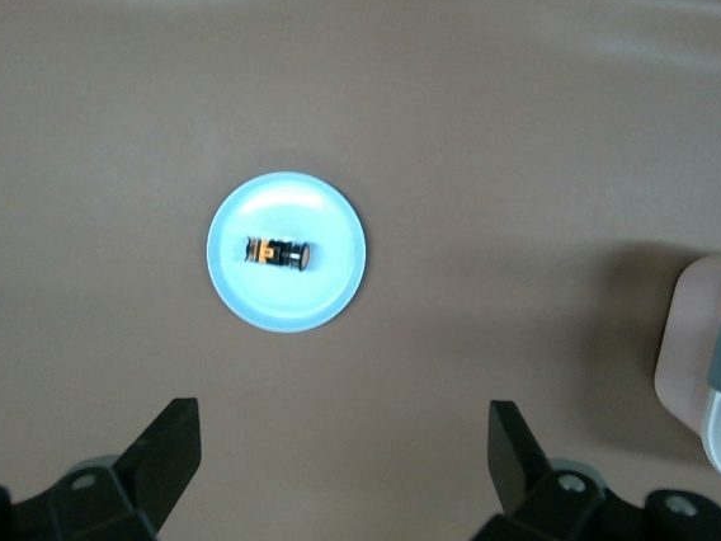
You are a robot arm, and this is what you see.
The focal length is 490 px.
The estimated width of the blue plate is seven inches.
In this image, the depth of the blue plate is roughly twenty-three inches.
